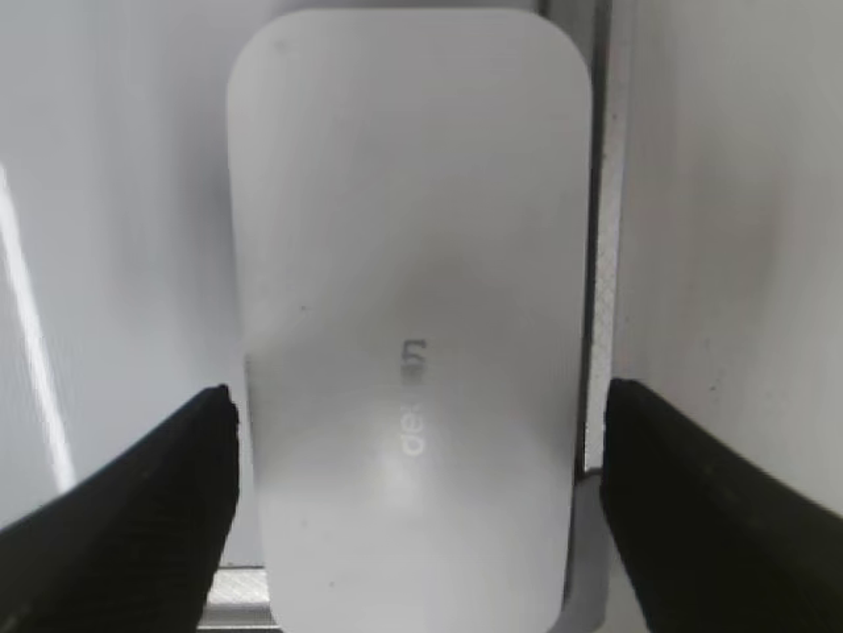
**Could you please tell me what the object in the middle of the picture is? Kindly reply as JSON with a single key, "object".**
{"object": "a pale grey, flat rectangular item with rounded corners and small lettering on it"}

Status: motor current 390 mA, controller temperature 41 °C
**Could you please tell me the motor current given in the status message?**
The motor current is 390 mA.

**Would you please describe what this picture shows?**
A pale, rounded rectangular object with faint lettering lies over light grey surfaces with metallic edges, with a blurry dark gripper finger on either side.

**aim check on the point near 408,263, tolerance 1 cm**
No.

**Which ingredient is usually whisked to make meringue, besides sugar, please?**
Egg whites

